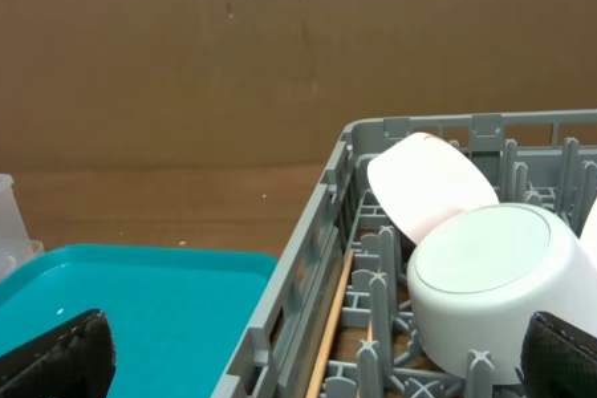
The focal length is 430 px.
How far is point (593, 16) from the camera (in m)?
0.488
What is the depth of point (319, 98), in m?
0.601
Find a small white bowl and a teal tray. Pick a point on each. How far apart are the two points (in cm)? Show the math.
Small white bowl: at (500, 265), depth ≈ 22.5 cm
Teal tray: at (177, 296), depth ≈ 40.0 cm
Offset across the image ≈ 23.6 cm
Depth offset = 40.0 - 22.5 = 17.5 cm
Total distance = sqrt(offset across the image^2 + depth offset^2) = sqrt(23.6^2 + 17.5^2) = 29.4 cm
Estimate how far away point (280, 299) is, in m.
0.241
